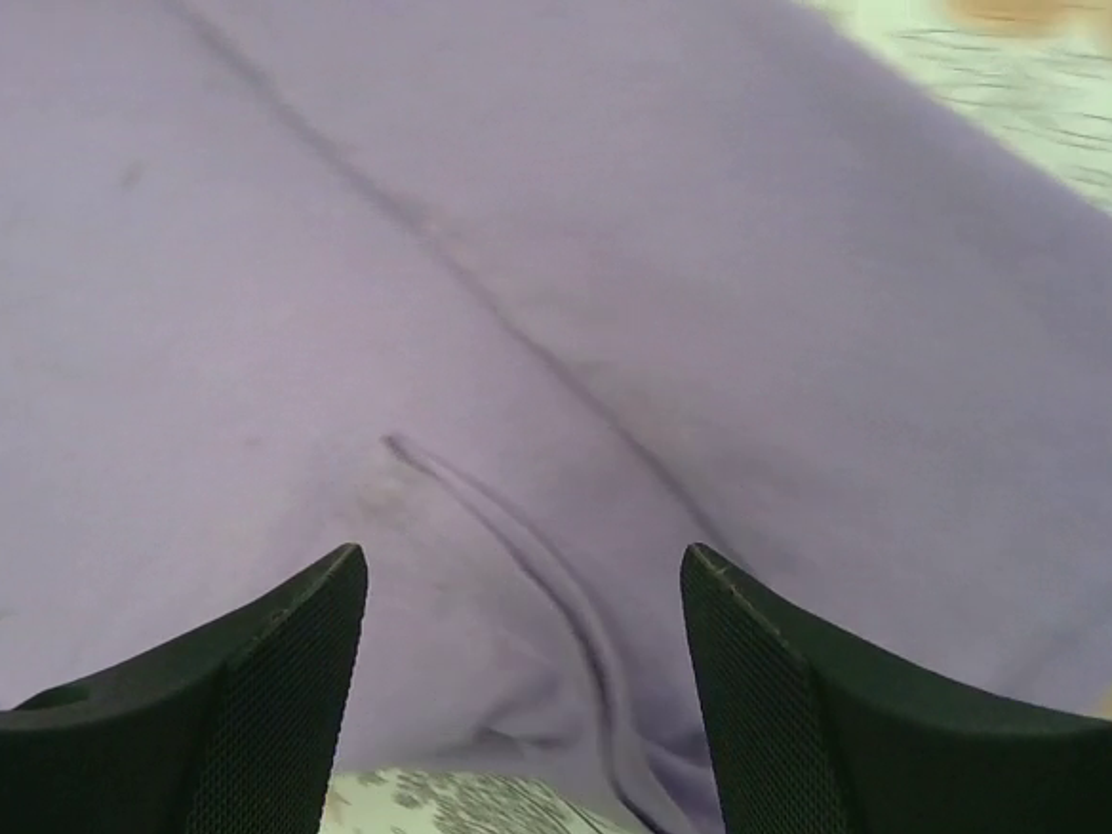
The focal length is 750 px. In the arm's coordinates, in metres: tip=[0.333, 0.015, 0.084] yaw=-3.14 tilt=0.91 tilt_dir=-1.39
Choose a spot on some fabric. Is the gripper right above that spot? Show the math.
Fabric: pixel (534, 296)
Where the gripper would land: (582, 535)
Gap right in the image ≈ -0.015 m
Gap up in the image ≈ 0.071 m
Image right, in the arm's axes = (cos(yaw), sin(yaw)) = (cos(-3.14), sin(-3.14)) = (-1.000, -0.002)
Image up, in the arm's axes = (-sin(yaw), cos(yaw)) = (0.002, -1.000)
Move = gap right × image right + gap up × image up = -0.015 × (-1.000, -0.002) + 0.071 × (0.002, -1.000) = (0.015, -0.071) m
New position = tip + move = (0.333, 0.015) + (0.015, -0.071) = (0.348, -0.056) m
Length of the move = √(0.015² + (-0.071)²) = 0.073 m
Lined up (within 0.02 m)? 0.073 ≥ 0.02, so no
